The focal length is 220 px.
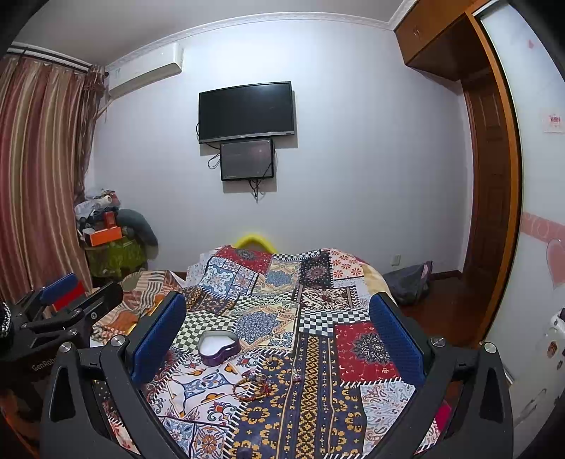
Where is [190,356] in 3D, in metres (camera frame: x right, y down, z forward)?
(-0.202, 0.291, 0.431)

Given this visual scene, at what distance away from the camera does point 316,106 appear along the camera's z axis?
1435 mm

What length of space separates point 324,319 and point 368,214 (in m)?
1.307

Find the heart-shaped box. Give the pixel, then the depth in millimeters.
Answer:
(218, 347), 444 millimeters

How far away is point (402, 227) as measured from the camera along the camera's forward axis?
161.8cm

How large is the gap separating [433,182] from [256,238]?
5.244 ft

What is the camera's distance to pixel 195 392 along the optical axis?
0.283 metres

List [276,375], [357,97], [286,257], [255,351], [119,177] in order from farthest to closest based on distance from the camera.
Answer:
[119,177] > [357,97] > [286,257] > [255,351] > [276,375]

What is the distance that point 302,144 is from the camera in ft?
4.985

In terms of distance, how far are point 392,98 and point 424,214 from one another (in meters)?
1.021

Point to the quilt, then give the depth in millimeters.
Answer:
[318,303], 646 millimeters

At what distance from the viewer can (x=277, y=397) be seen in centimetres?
27.4

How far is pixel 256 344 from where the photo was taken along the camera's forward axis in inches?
18.06

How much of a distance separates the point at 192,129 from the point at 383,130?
1.529m

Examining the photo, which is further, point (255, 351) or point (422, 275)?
point (422, 275)

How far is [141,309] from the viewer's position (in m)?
0.927

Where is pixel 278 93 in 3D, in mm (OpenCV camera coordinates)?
(20, -1038, 1370)

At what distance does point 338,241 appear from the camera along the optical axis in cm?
168.7

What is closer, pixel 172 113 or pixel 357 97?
pixel 357 97
